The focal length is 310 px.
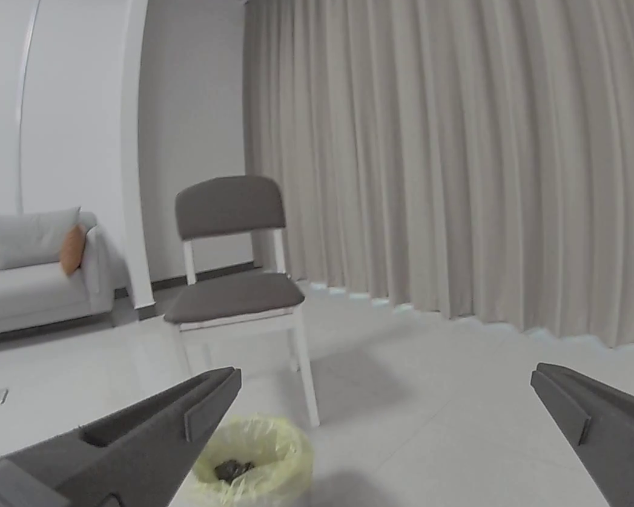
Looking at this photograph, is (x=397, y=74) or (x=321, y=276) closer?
(x=397, y=74)

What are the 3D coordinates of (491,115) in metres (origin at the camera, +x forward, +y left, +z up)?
(1.176, -0.763, 0.612)

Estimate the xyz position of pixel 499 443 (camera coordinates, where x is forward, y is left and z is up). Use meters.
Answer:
(0.695, -0.462, -0.528)

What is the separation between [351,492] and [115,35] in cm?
310.4

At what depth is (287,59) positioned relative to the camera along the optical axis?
2.365 m

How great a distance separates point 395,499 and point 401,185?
1.495 meters

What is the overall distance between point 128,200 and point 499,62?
89.17 inches

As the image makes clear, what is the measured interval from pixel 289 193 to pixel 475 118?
1.679 m

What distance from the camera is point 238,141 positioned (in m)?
3.062

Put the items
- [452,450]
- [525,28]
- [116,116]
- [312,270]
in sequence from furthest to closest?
1. [312,270]
2. [116,116]
3. [525,28]
4. [452,450]

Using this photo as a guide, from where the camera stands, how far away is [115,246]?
2340 mm

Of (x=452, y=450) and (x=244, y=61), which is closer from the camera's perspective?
(x=452, y=450)

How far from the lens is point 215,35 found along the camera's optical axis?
2.729 meters

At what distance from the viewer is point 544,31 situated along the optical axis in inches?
33.57

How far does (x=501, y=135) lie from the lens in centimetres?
117.1

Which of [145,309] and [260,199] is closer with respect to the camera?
[260,199]

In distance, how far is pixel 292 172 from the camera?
8.321 feet

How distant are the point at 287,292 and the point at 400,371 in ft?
1.907

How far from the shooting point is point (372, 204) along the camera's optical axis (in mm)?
1893

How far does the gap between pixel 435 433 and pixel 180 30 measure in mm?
3536

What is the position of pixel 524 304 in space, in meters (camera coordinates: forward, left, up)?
(1.186, -0.886, -0.246)

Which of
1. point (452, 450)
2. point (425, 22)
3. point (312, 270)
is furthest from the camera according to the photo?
point (312, 270)

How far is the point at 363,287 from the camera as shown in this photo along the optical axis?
6.988 ft
